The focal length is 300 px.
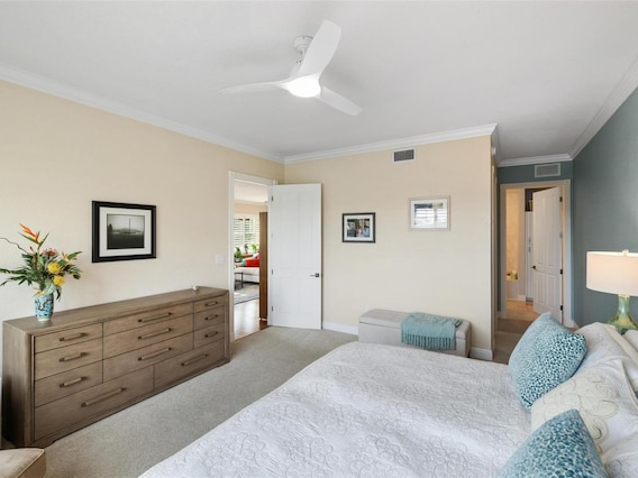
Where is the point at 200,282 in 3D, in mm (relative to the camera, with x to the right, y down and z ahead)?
(-1430, 524, 3729)

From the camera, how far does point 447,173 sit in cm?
366

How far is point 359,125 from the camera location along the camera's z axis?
343cm

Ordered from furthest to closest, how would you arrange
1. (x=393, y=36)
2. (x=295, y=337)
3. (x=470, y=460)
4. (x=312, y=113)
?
(x=295, y=337) → (x=312, y=113) → (x=393, y=36) → (x=470, y=460)

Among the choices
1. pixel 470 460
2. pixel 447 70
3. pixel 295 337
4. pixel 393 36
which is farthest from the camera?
pixel 295 337

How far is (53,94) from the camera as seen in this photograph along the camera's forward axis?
8.48 feet

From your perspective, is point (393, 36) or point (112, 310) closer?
point (393, 36)

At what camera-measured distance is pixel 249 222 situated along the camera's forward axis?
1187cm

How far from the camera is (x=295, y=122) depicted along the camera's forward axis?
3425mm

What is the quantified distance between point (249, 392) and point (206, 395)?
1.27 ft

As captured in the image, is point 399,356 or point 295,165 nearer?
point 399,356

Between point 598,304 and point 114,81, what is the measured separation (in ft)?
17.6

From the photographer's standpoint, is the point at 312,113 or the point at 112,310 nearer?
the point at 112,310

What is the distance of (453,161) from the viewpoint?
11.9ft

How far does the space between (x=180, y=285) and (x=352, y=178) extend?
2651 mm

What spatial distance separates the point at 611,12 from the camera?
1.61 meters

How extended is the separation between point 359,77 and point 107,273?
2.84m

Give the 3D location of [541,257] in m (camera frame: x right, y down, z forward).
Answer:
(4.08, 0.34, 5.29)

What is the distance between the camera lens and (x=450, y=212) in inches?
144

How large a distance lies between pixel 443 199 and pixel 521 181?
87.0 inches

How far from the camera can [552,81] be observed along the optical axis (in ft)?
7.70

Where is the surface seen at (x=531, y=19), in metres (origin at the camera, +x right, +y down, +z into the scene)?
(1.24, -1.27, 1.68)

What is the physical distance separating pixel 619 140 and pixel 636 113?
1.44ft
